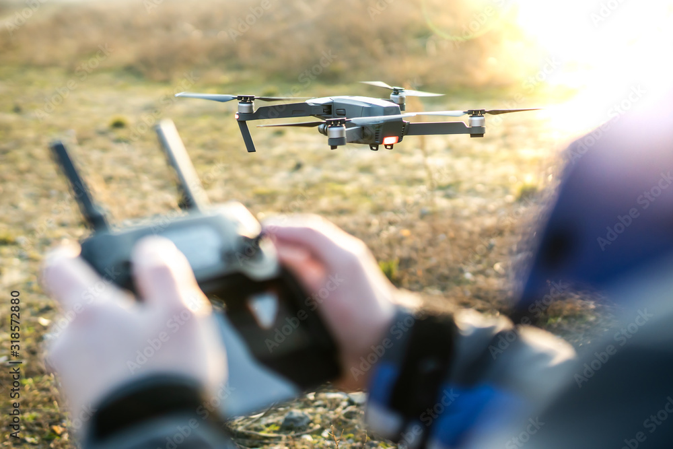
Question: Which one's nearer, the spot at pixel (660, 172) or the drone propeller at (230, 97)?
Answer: The spot at pixel (660, 172), it seems.

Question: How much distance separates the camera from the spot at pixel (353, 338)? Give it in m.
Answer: 1.165 m from the camera.

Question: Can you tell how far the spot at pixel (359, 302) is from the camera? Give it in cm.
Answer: Somewhere near 113.0 cm.

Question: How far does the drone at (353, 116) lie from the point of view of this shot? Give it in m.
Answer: 0.866 m or so.

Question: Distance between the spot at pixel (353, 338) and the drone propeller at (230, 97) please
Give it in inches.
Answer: Roughly 19.7 in in a straight line.

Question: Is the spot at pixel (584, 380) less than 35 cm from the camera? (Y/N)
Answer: N

